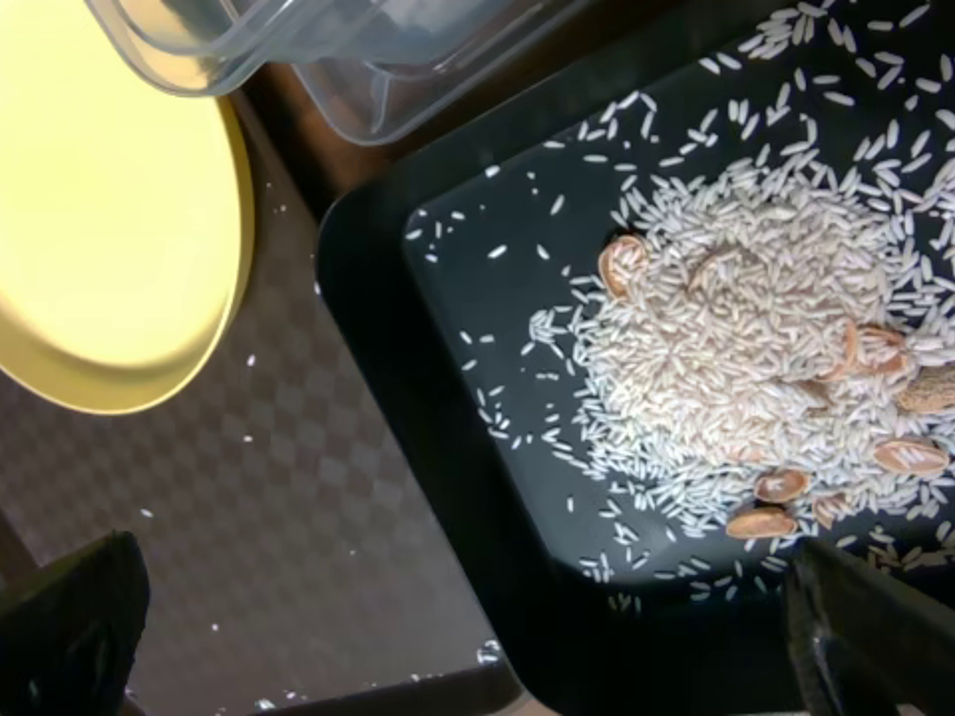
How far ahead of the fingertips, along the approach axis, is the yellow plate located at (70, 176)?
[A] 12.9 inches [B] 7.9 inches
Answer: [B] 7.9 inches
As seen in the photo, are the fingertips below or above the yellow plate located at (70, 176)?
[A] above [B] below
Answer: [B] below
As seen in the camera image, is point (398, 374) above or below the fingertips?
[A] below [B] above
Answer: [B] above
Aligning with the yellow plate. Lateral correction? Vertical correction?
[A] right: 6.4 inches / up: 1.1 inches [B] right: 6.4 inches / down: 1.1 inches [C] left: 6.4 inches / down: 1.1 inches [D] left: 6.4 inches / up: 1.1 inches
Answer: [D] left: 6.4 inches / up: 1.1 inches
